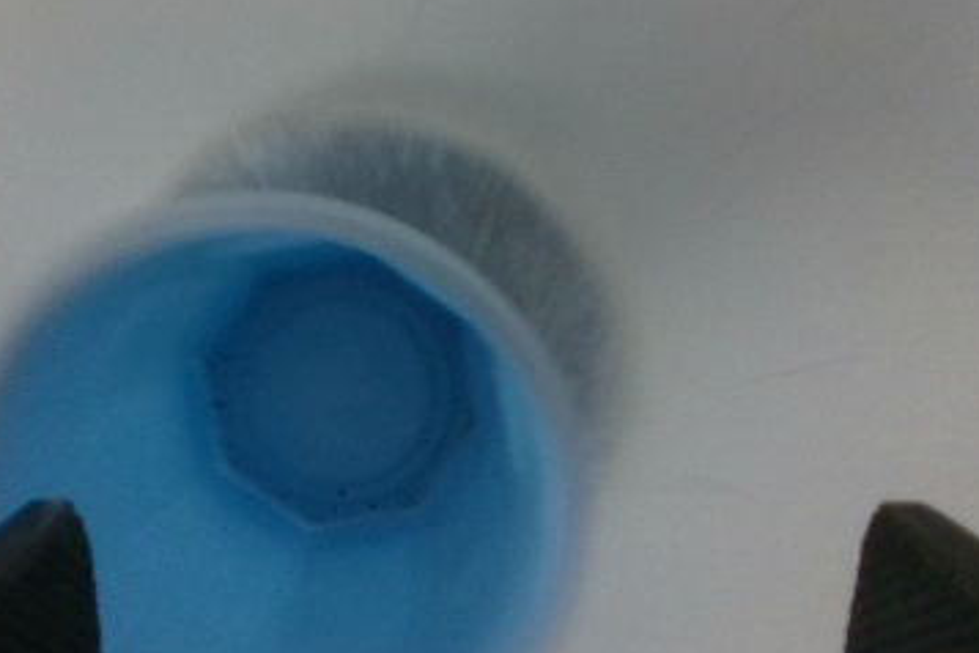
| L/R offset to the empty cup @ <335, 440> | Left 1.7cm. |
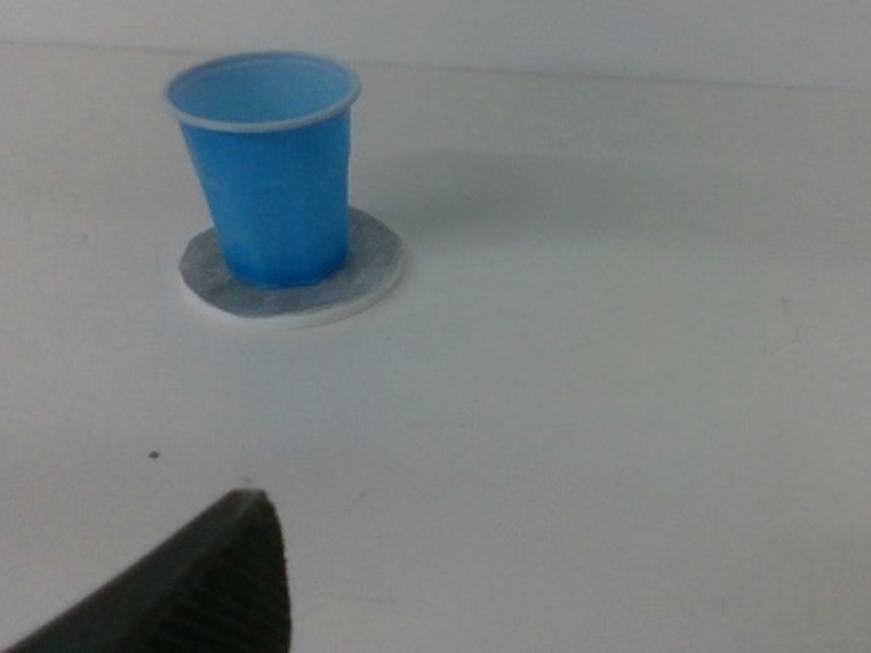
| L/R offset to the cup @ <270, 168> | Left 10.7cm. |
